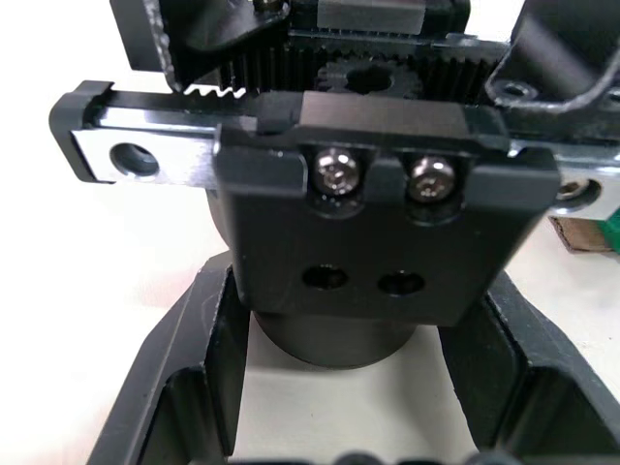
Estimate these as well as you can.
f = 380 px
| the spot at column 420, row 353 range from camera | 4 inches |
| depth at the spot at column 225, row 270 | 3 inches |
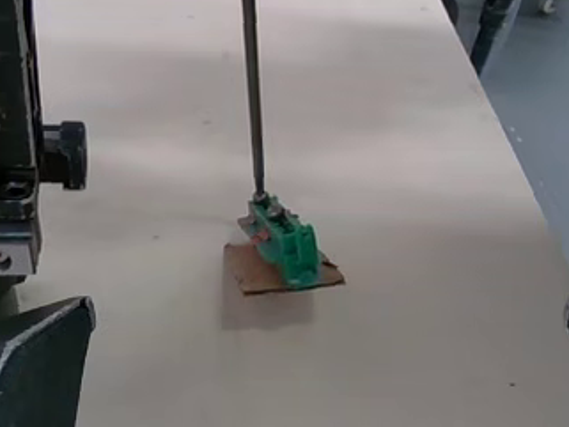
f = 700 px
| the spot at column 483, row 162 range from camera | 11 inches |
| depth at the spot at column 419, row 130 | 11 inches |
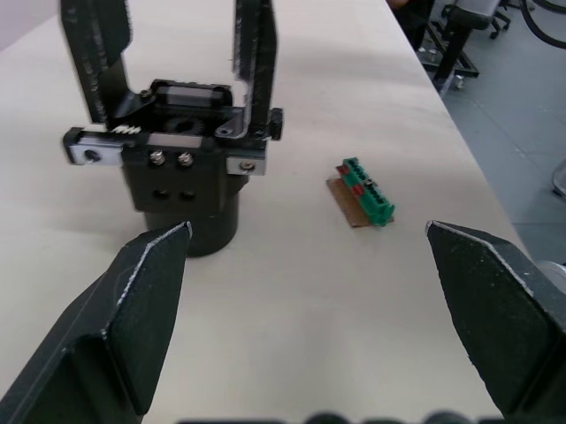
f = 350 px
| the spot at column 264, row 151 range from camera | 5 inches |
| depth at the spot at column 247, row 26 | 4 inches |
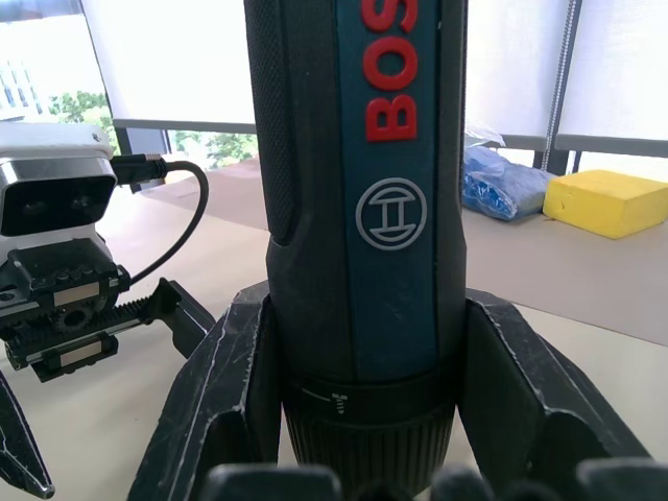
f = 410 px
| the spot at column 558, row 148 range from camera | 31 inches |
| depth at the spot at column 501, row 338 | 3 inches |
